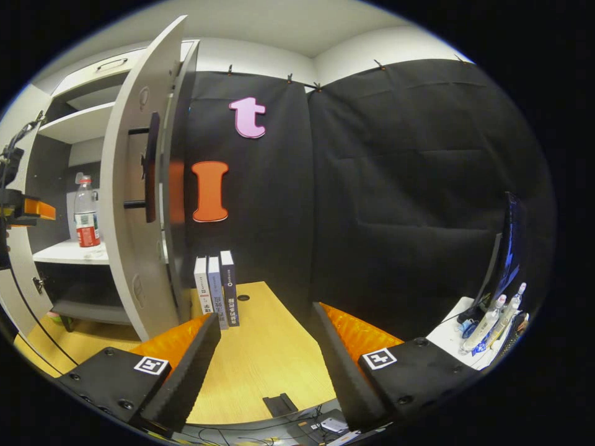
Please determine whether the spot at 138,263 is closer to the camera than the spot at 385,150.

Yep.

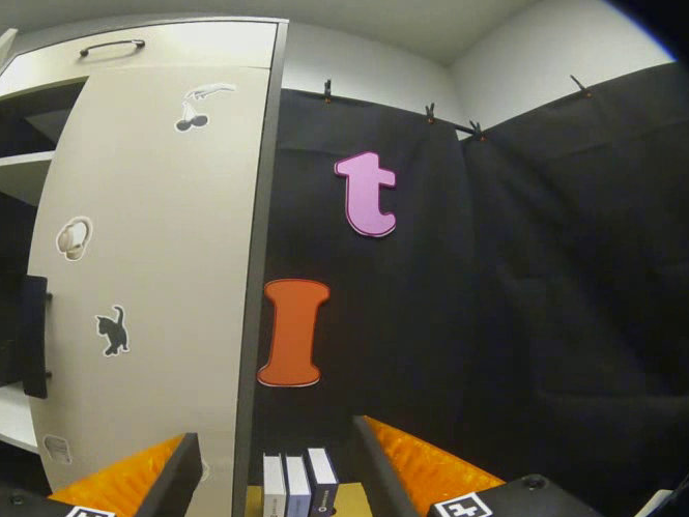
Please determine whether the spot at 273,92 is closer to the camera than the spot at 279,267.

Yep.

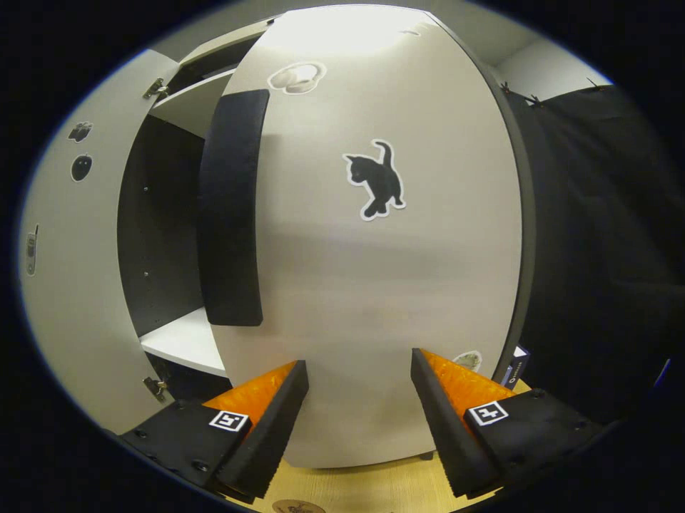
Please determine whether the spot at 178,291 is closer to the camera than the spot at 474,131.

Nope.

